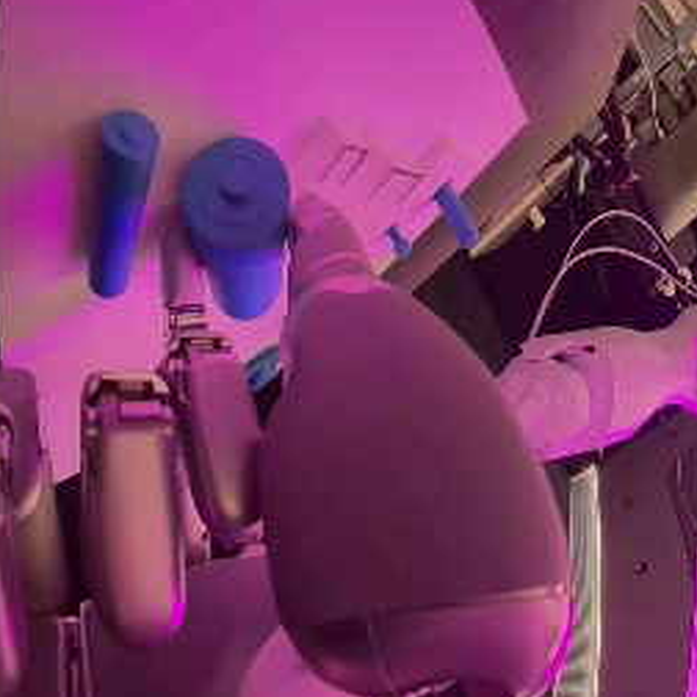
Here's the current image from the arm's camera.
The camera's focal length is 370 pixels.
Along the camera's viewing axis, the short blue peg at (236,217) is 0.11 metres out.
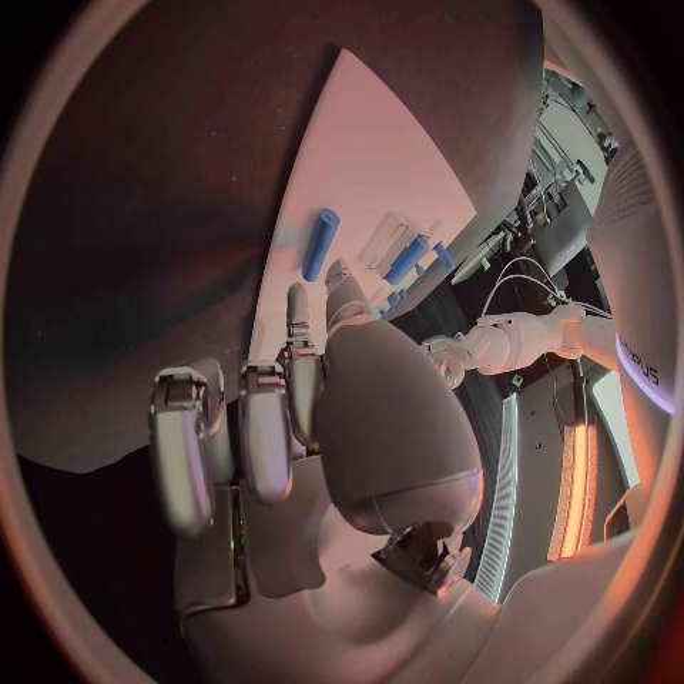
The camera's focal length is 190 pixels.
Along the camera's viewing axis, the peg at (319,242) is 0.12 metres out.
